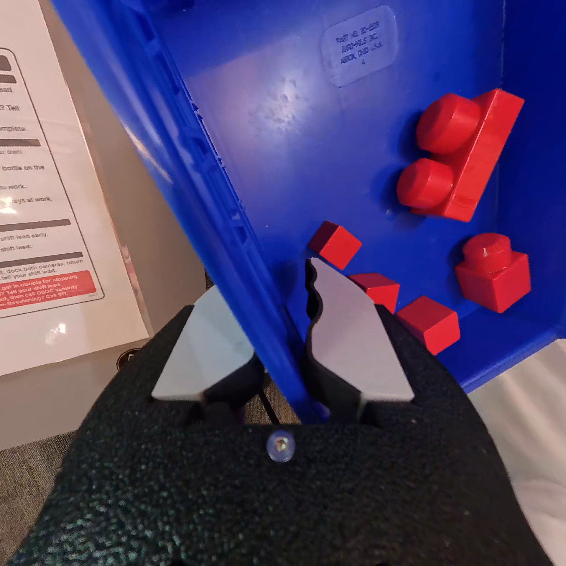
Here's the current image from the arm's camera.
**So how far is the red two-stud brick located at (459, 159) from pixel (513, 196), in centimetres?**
8.4 cm

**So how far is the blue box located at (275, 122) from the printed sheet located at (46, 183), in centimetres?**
18.6 cm

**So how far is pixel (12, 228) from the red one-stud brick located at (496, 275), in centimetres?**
36.1 cm

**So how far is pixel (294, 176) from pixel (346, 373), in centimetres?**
11.2 cm

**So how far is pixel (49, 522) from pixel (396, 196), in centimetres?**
19.3 cm

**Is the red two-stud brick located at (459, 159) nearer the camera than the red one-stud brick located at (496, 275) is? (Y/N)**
Y

